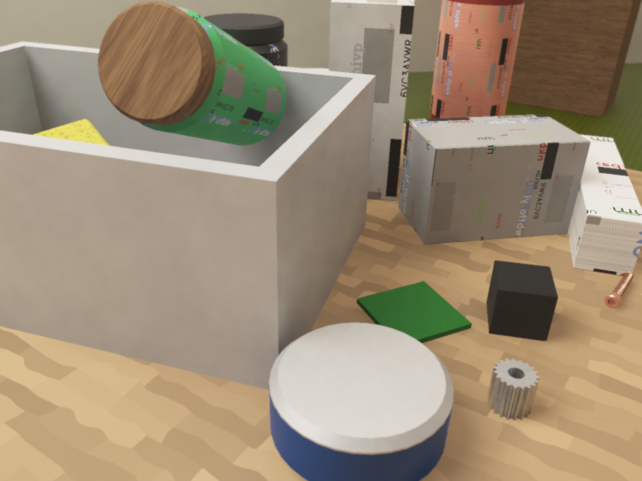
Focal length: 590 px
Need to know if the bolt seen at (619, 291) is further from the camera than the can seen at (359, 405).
Yep.

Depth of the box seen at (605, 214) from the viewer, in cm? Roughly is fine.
41

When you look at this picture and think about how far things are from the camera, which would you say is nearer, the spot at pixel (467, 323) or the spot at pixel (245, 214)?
spot at pixel (245, 214)

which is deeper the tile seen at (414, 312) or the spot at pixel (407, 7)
spot at pixel (407, 7)

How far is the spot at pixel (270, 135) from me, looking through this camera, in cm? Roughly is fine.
45

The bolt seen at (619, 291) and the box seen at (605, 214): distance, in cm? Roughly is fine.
5

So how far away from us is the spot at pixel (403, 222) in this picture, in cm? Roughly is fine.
48

